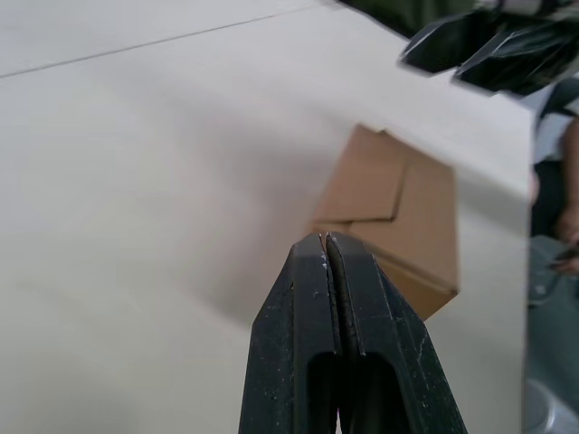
Give the 3D distance separating the surface at (x=467, y=63) and the surface at (x=402, y=194). Use millimeters. Leave out the unit.

72

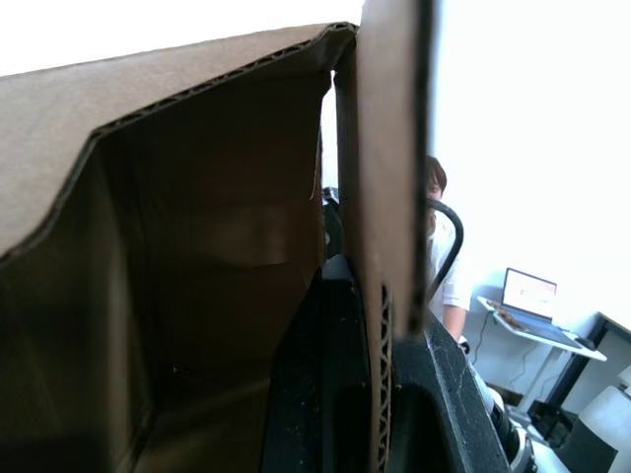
Give the 3D distance separating the surface at (x=400, y=431) and the surface at (x=289, y=384). Use millimeters. Leave out the unit.

20

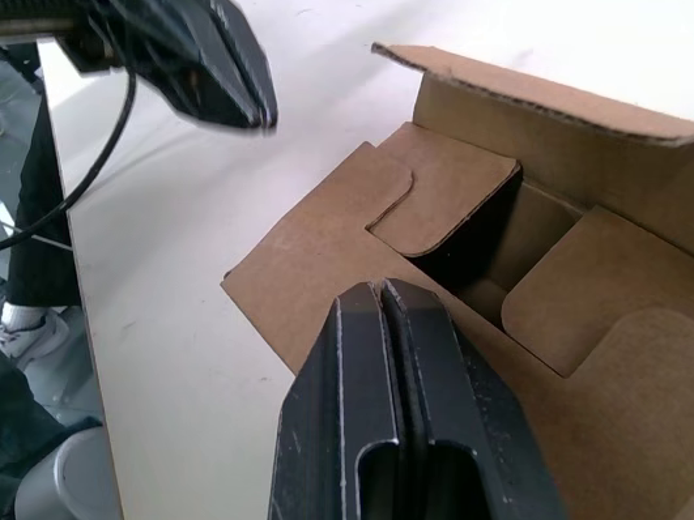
Give the 3D distance separating the surface at (x=448, y=320) and the surface at (x=655, y=395). Use millimeters. Leave out the unit.

36

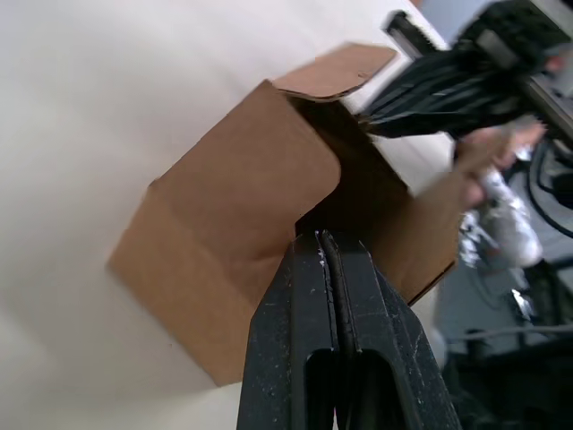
Give the 3D distance separating the surface at (x=228, y=205) and the surface at (x=204, y=71). Use millimeters. Leave out the unit.

138

